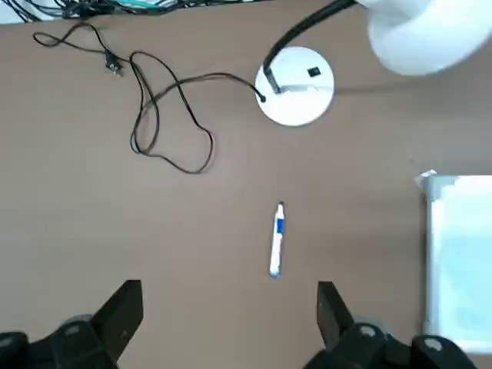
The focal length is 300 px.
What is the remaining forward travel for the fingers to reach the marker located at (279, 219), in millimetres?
384mm

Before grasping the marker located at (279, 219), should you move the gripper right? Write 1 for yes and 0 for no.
1

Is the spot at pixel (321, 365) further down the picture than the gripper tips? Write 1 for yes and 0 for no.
1

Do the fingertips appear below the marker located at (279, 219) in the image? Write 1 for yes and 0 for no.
1

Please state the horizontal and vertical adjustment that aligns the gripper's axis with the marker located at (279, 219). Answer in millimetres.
right: 60mm; down: 54mm

